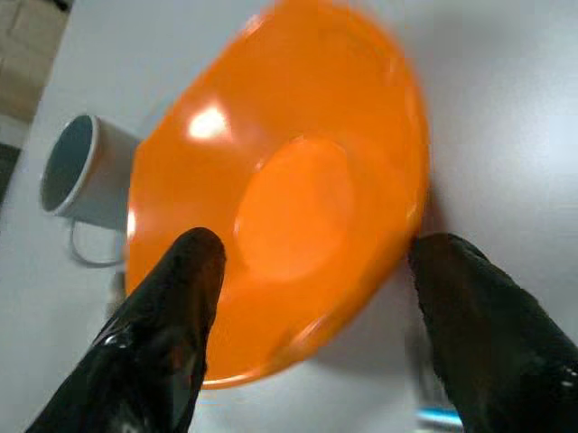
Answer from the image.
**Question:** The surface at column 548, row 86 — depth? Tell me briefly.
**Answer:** The depth of the surface at column 548, row 86 is 154 millimeters.

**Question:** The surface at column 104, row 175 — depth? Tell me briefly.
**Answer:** The depth of the surface at column 104, row 175 is 276 millimeters.

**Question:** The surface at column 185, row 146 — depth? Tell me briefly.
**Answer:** The depth of the surface at column 185, row 146 is 237 millimeters.

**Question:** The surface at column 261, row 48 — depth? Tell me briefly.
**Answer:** The depth of the surface at column 261, row 48 is 203 millimeters.

